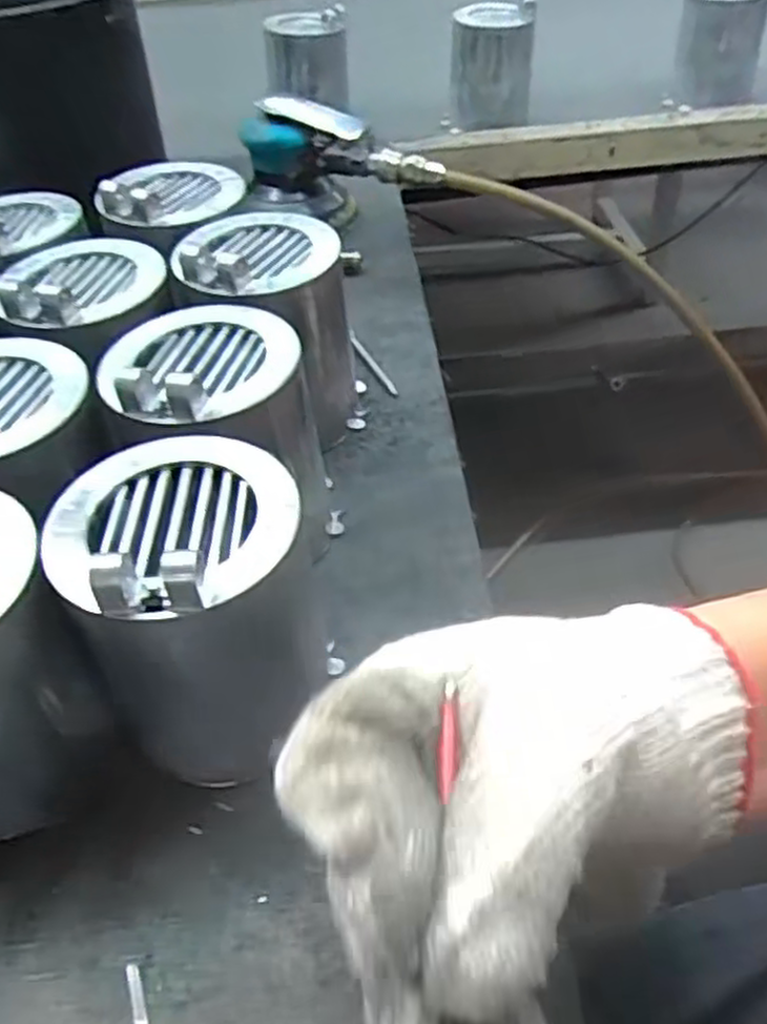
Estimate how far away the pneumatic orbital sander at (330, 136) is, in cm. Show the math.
Opposite edges: (252, 163), (445, 167)
Real size: about 15.4 cm
Apparent size = sqrt((445 - 252)^2 + (167 - 163)^2) = 193 px
Focal length: about 800 px
Depth = focal length * real size / apparent size = 800 * 15.4 / 193 = 63.8 cm
